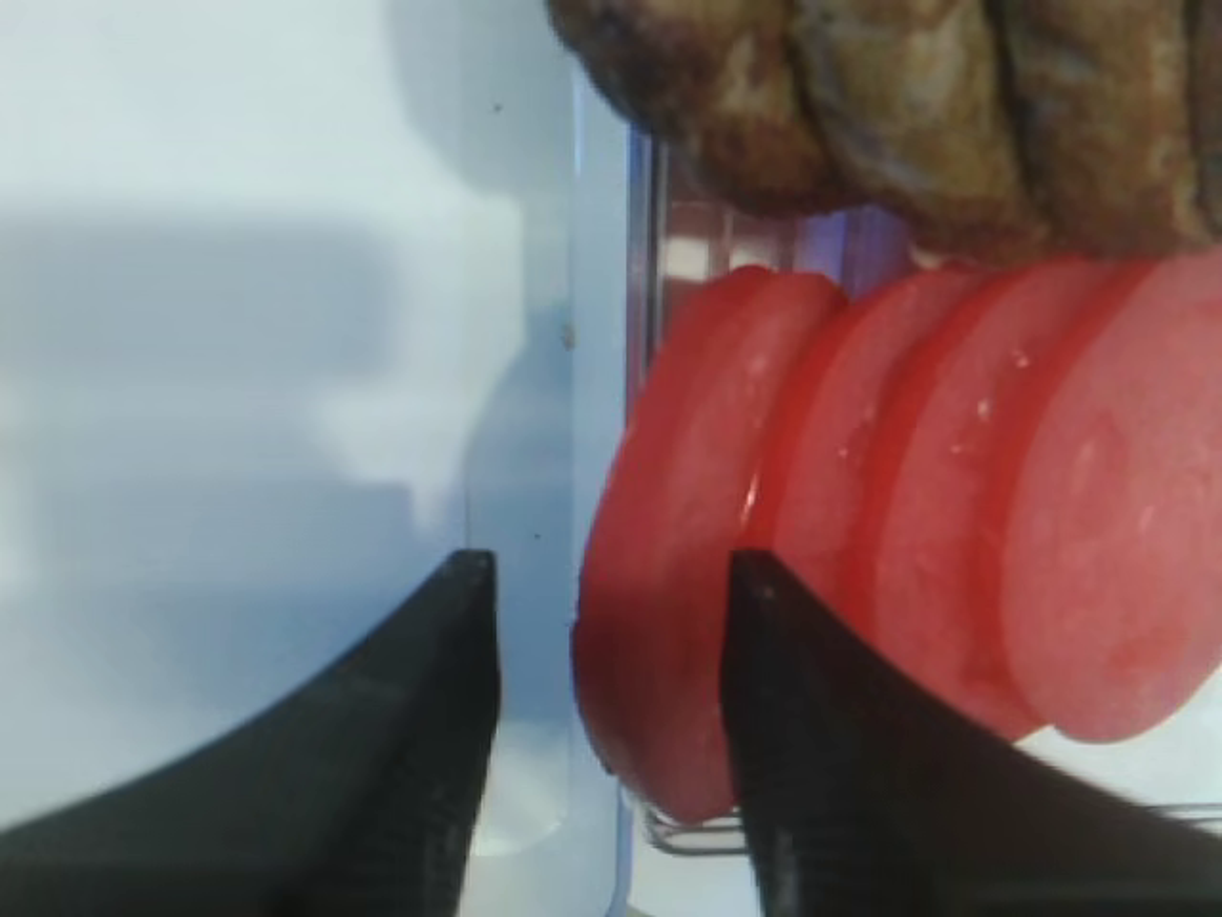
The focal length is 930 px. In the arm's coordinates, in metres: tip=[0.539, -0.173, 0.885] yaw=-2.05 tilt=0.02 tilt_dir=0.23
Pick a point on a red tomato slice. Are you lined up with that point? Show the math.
Red tomato slice: at (655, 574)
Going straight down, the gripper lands at: (612, 620)
Error right in the image ≈ 0.005 m
Error up in the image ≈ 0.013 m
Image right, in the arm's axes = (cos(yaw), sin(yaw)) = (cos(-2.05), sin(-2.05)) = (-0.461, -0.887)
Image up, in the arm's axes = (-sin(yaw), cos(yaw)) = (0.887, -0.461)
Move = error right · image right + error up · image up = 0.005 · (-0.461, -0.887) + 0.013 · (0.887, -0.461) = (0.009, -0.010) m
Target = tip + move = (0.539, -0.173) + (0.009, -0.010) = (0.548, -0.183) m
Length of the move = √(0.009² + (-0.010)²) = 0.013 m
Lined up (within 0.02 m)? 0.013 < 0.02, so yes
